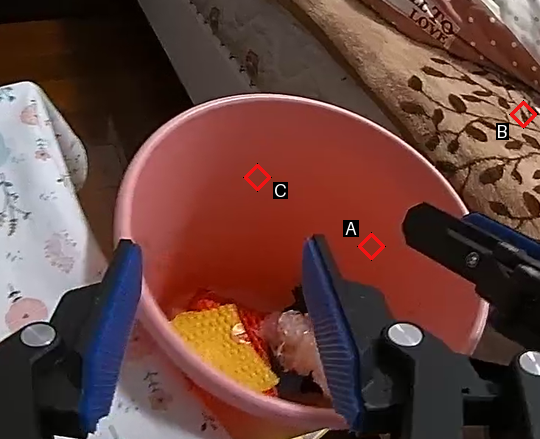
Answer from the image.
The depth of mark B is 17.4 in.
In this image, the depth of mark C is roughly 13.5 in.
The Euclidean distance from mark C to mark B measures 12.6 in.
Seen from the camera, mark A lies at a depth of 14.3 in.
